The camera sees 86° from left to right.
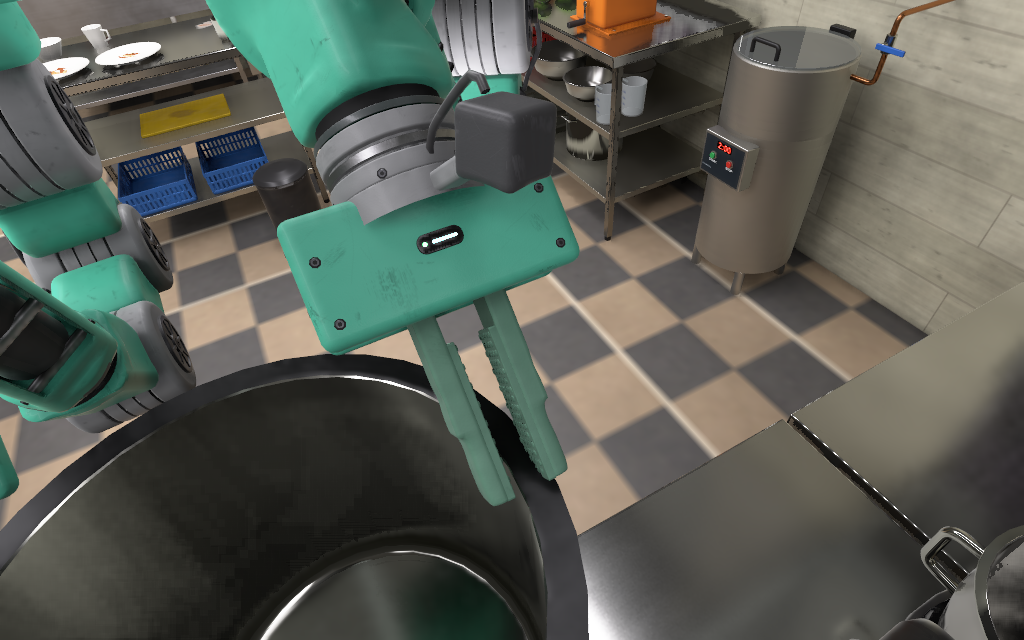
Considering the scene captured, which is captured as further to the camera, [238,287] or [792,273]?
[238,287]

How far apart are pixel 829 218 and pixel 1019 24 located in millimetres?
854

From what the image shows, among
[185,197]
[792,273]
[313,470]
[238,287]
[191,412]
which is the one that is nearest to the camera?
[191,412]

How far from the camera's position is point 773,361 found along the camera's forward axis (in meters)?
2.032

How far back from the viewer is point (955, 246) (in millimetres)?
1862

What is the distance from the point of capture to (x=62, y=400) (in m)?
0.379

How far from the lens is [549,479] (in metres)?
0.234

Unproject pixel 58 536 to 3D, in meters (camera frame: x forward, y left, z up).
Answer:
(0.250, 0.205, -0.098)

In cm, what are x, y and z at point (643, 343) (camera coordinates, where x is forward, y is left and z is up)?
(214.0, -50.7, -9.1)

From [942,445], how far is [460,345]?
161.9 centimetres

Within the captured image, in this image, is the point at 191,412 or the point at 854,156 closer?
the point at 191,412

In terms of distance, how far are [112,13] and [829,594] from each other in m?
4.702

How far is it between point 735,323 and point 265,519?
209.9 centimetres

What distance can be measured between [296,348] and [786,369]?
188.7cm

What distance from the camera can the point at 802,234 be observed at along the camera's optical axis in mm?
2407

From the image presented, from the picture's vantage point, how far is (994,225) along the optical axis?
173.4 cm

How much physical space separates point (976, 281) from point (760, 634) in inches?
70.35

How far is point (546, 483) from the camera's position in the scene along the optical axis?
0.786 ft

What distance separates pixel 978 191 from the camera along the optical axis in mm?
1738

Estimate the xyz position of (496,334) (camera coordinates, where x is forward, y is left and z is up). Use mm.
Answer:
(233, 7, -6)

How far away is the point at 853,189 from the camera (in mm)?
2114

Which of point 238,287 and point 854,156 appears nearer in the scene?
point 854,156

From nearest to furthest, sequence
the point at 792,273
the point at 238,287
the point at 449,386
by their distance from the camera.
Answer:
the point at 449,386 < the point at 792,273 < the point at 238,287
